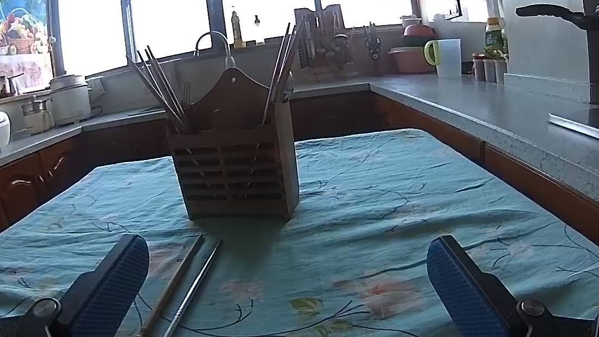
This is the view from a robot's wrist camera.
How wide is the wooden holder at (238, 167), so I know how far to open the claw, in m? 0.154 metres.
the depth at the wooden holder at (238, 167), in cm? 39.0 centimetres.
